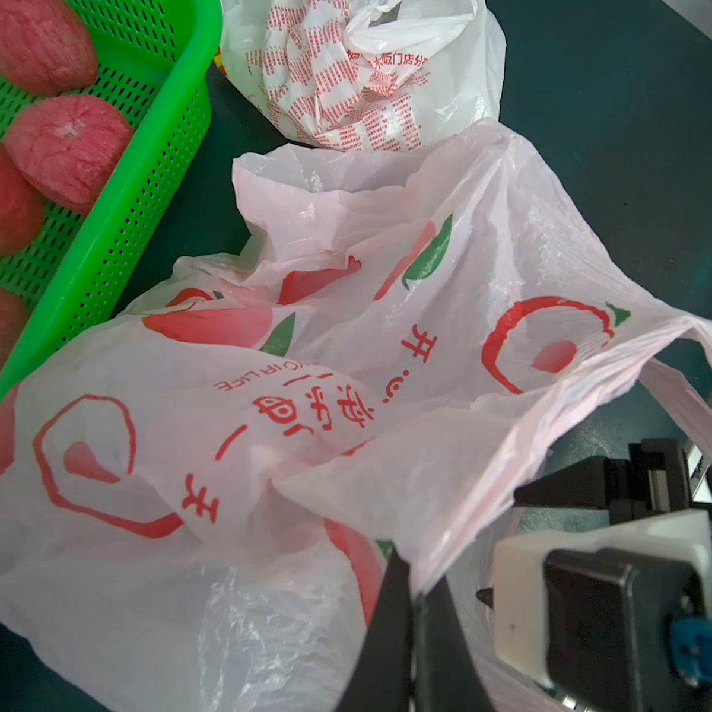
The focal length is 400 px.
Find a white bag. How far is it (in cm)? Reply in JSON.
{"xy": [366, 75], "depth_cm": 27.7}
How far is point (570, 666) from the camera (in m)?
0.096
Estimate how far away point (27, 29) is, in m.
0.264
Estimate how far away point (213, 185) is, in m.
0.326
